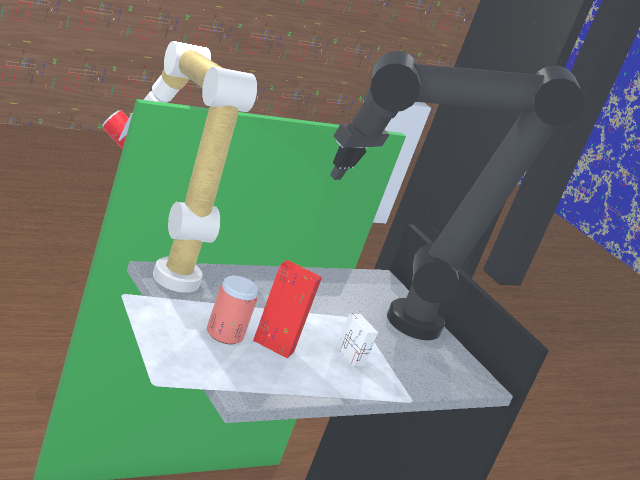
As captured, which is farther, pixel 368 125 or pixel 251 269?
pixel 251 269

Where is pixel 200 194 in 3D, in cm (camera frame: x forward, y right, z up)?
(225.7, -25.1, 9.6)

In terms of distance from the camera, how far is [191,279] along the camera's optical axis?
2325mm

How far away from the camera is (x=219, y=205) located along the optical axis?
2.60m

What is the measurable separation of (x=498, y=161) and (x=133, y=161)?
2.677 ft

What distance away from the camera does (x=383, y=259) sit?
422.8 cm

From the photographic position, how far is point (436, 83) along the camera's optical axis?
88.88 inches

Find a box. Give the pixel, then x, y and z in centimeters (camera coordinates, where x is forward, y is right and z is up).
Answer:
(287, 308), at (219.5, -6.6, -14.0)

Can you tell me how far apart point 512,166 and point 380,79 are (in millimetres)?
358

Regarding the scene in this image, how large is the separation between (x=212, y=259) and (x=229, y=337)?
0.52 m

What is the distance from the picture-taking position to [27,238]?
3928mm

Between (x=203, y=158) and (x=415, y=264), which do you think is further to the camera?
(x=415, y=264)

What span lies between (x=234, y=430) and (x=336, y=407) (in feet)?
3.18

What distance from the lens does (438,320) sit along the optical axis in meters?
2.54

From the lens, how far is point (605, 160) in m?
5.92

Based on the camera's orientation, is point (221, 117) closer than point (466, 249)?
Yes

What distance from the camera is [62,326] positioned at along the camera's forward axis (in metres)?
3.49

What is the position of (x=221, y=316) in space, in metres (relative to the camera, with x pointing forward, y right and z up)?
(2.174, -0.200, -0.155)
